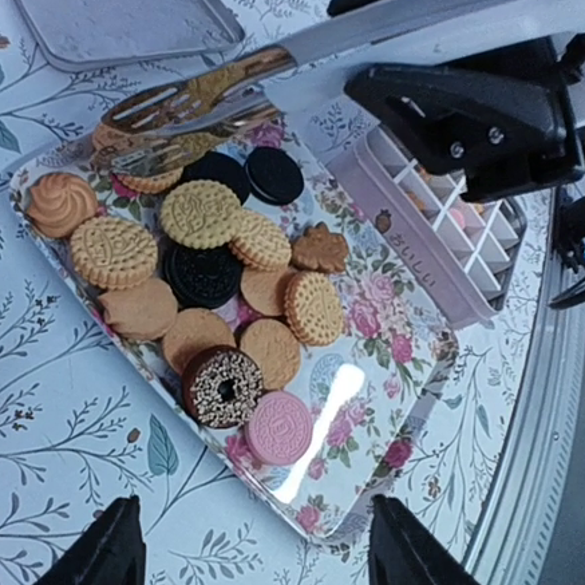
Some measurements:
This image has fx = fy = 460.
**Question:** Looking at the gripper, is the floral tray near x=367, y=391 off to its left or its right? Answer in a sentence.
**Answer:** For the floral tray near x=367, y=391, it's right.

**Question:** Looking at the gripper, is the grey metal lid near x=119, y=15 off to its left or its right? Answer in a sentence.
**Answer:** For the grey metal lid near x=119, y=15, it's left.

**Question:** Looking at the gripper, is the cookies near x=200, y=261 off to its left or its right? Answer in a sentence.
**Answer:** For the cookies near x=200, y=261, it's left.

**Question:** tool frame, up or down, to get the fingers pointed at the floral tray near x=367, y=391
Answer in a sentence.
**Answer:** In the gripper's frame, pointing straight at the floral tray near x=367, y=391 requires the gripper to move down.

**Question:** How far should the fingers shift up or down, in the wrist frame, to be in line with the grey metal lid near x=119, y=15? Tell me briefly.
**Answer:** 15.5 centimeters up in the wrist view.

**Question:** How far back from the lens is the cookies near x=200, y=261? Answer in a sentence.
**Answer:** The camera is 25.8 centimeters from the cookies near x=200, y=261.

